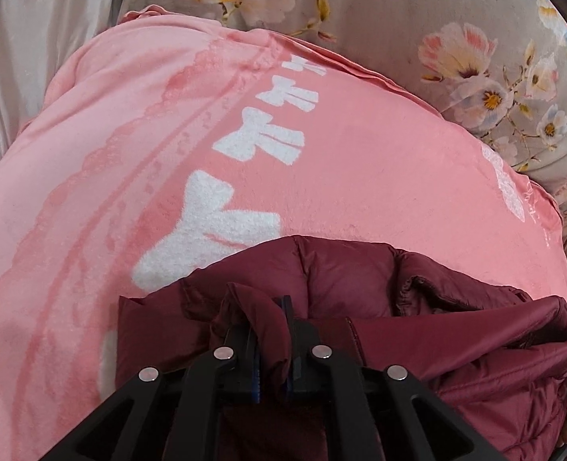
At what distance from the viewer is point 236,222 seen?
185 mm

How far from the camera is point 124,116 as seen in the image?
0.240 m

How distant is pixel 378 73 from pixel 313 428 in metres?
0.625

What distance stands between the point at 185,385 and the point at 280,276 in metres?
0.083

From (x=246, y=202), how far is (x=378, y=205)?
0.457 ft

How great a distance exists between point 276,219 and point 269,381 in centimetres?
13.7

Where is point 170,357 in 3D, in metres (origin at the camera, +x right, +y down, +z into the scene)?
(-0.053, 0.059, 0.095)

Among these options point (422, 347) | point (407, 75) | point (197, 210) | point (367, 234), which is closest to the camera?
point (422, 347)

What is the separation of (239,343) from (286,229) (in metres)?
0.121

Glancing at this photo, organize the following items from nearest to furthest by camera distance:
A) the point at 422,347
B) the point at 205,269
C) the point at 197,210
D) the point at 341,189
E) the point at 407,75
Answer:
the point at 422,347, the point at 205,269, the point at 197,210, the point at 341,189, the point at 407,75

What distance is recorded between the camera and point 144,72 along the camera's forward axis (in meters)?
0.260

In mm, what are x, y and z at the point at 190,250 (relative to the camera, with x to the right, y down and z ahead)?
(-63, 13, 158)

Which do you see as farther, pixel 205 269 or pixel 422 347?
pixel 205 269

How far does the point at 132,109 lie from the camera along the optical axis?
0.249 meters

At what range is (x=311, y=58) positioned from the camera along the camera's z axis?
445 mm

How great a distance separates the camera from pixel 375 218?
0.233 m

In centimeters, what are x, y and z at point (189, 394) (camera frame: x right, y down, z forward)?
(-2.5, 4.5, 5.3)

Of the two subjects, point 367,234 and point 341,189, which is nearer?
point 367,234

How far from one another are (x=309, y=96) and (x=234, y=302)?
370 mm

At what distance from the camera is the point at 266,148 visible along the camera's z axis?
0.830ft

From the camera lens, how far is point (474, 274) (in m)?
0.225

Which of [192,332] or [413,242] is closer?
[192,332]

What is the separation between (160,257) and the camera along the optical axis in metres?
0.149
